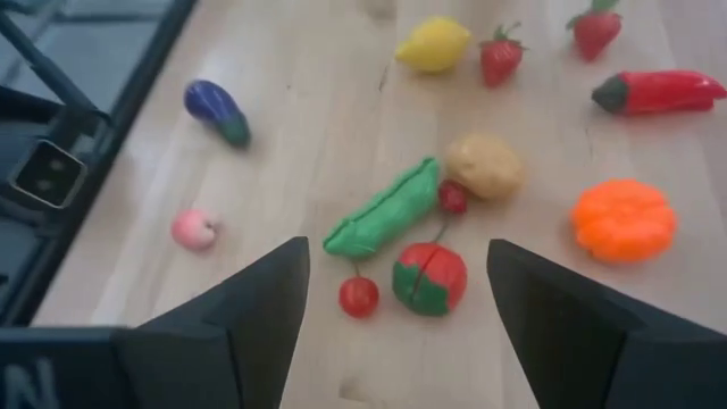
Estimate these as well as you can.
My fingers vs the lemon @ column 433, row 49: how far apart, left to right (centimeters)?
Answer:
4.7 right
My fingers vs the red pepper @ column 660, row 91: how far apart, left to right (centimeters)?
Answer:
20.5 right
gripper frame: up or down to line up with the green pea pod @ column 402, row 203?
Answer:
down
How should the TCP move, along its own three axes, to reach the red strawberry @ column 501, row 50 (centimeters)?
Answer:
10.1 right, 6.7 up and 22.3 forward
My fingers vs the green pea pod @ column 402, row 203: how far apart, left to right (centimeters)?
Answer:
1.6 right
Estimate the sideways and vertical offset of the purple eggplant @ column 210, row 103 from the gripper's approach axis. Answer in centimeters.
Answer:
13.7 left and 2.5 up
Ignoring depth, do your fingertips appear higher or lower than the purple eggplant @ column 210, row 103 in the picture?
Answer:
lower
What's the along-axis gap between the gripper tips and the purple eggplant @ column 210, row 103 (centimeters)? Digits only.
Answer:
21.6
